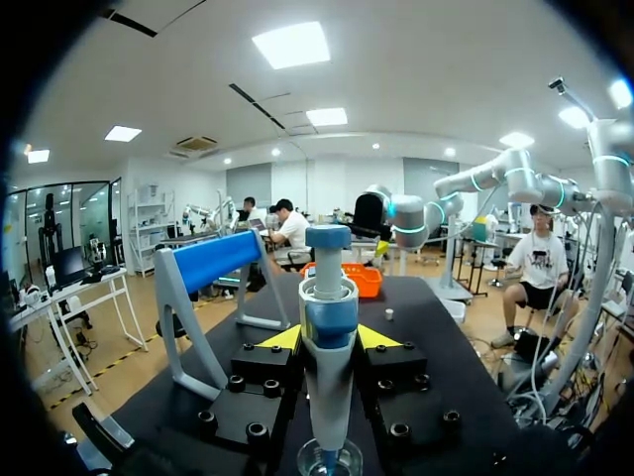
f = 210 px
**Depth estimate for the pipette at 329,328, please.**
7.7cm

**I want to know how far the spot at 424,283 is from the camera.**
85.6cm

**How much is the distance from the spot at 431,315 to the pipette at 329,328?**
62.0cm

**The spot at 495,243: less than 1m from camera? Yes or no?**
No

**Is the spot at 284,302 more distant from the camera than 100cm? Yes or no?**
No

